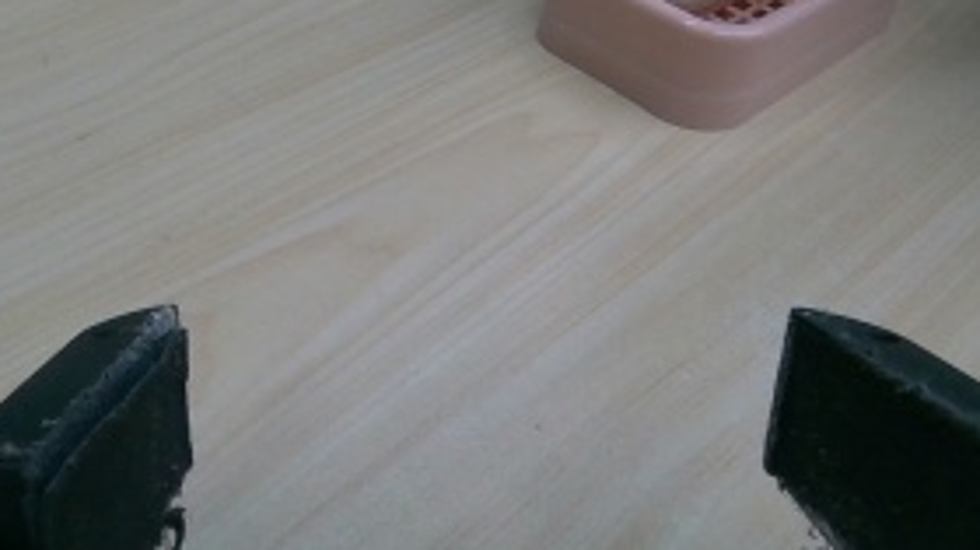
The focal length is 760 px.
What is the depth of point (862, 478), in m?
0.082
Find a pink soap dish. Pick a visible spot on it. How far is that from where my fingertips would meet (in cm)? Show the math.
Where the fingertips would meet: pixel (478, 352), depth: about 11.4 cm
Pink soap dish: pixel (708, 64), depth: about 23.3 cm
Forward = object depth - fingertip depth = 23.3 - 11.4 = 11.9 cm
Right of the fingertips: about 8.1 cm
Down from the fingertips: about -8.0 cm
Distance = sqrt(forward^2 + right^2 + down^2) = sqrt(11.9^2 + 8.1^2 + (-8.0)^2) = 16.5 cm
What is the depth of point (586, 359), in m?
0.192
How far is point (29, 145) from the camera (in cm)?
24.5
